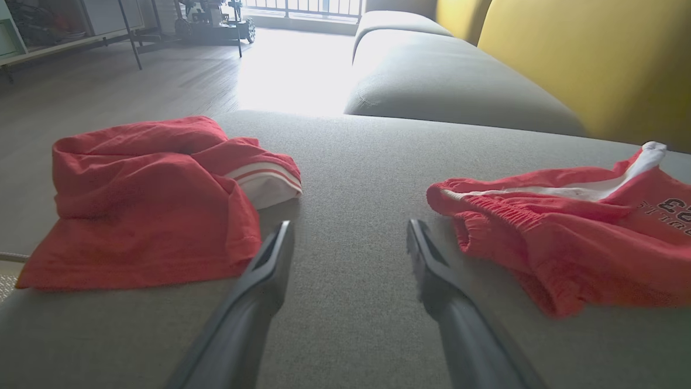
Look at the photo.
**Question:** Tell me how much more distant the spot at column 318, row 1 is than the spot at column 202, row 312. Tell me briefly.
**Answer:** Roughly 328.2 centimetres farther from the camera.

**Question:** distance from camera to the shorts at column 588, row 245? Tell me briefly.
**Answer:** Looks like 17.0 centimetres.

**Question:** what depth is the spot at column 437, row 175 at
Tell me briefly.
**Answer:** It's roughly 31.2 centimetres from the lens.

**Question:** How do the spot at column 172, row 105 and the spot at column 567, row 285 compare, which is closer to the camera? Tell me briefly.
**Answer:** I'd say the spot at column 567, row 285.

